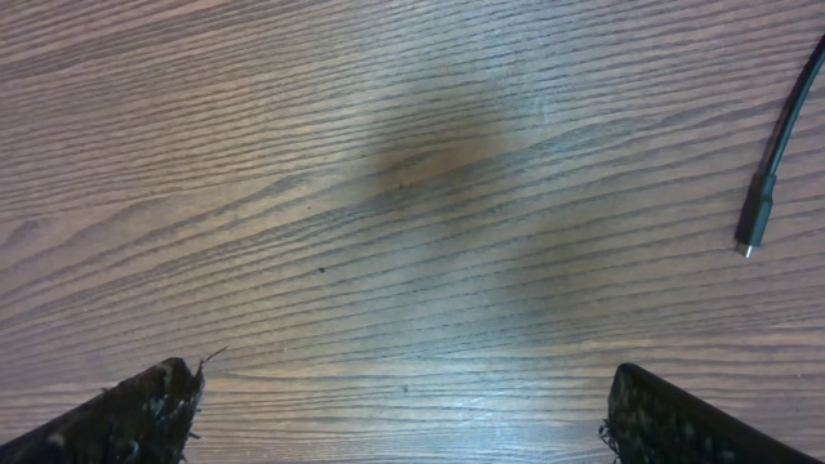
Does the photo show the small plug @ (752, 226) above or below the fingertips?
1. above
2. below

1

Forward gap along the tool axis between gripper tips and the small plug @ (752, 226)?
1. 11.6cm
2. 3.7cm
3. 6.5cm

1

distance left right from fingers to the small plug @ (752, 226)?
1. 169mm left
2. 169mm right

2

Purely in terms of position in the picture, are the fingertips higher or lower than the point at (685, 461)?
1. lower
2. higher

2

